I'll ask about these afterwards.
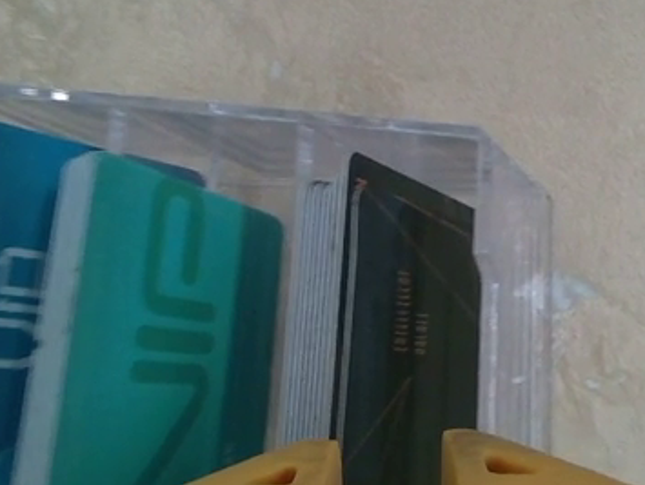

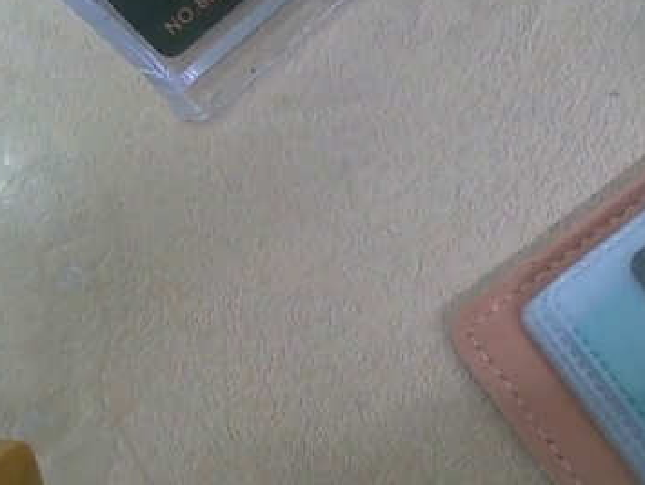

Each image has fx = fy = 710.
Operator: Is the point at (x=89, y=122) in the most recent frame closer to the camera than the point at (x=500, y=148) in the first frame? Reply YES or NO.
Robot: YES
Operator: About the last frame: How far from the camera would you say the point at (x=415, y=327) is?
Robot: approximately 4.8 in
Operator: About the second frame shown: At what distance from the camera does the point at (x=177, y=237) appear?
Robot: approximately 5.5 in
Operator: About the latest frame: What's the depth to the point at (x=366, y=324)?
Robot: approximately 4.9 in
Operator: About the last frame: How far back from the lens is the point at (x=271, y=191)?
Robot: approximately 5.3 in
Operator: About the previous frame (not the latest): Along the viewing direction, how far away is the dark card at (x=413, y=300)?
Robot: approximately 5.1 in
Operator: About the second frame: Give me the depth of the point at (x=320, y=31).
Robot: approximately 5.4 in
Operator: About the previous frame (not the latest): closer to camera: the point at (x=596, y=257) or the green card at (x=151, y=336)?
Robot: the green card at (x=151, y=336)
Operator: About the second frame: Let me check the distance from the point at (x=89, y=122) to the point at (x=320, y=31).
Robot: approximately 2.0 in
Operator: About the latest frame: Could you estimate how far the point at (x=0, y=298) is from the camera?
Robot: approximately 5.8 in
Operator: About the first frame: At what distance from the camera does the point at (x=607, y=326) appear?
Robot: approximately 6.4 in
